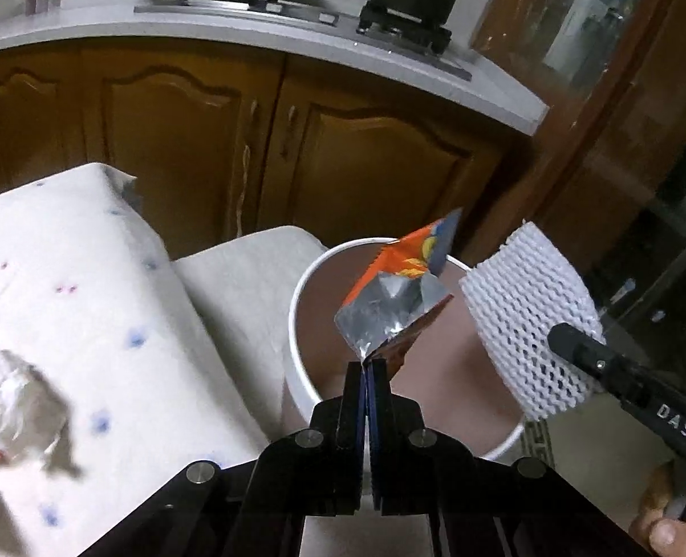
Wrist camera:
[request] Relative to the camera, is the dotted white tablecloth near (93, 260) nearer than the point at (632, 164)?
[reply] Yes
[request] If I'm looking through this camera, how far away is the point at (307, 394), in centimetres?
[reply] Around 19.6 cm
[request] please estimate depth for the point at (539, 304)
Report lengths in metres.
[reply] Around 0.187 m
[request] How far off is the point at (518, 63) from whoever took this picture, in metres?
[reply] Around 0.715 m
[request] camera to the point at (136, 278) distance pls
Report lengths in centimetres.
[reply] Around 23.5 cm
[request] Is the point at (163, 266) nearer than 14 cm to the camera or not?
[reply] No
